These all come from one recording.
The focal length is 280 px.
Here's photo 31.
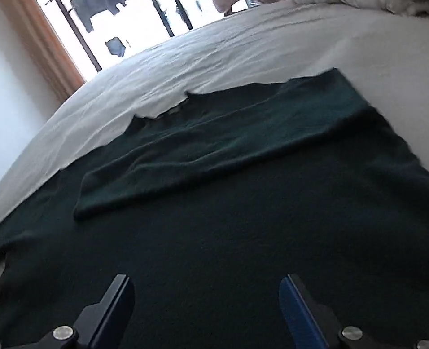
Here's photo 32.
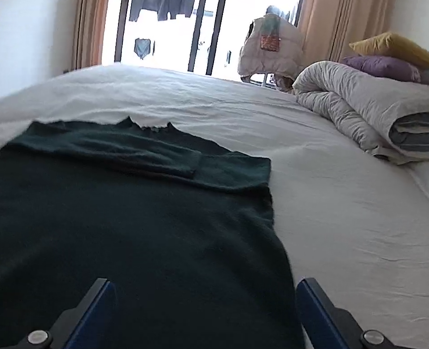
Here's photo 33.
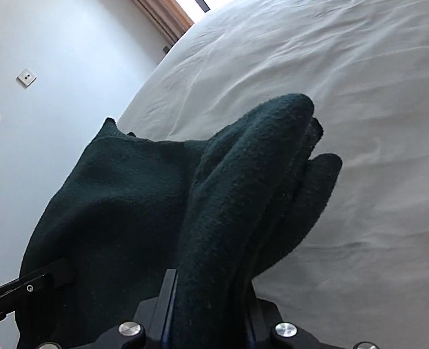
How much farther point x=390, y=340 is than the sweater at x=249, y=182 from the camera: 2.3 cm.
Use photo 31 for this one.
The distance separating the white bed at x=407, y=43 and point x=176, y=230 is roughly 54.9 cm.
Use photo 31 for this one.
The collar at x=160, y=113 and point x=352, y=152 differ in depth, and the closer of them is point x=352, y=152.
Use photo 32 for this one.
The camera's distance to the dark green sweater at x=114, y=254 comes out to 26.3 cm.
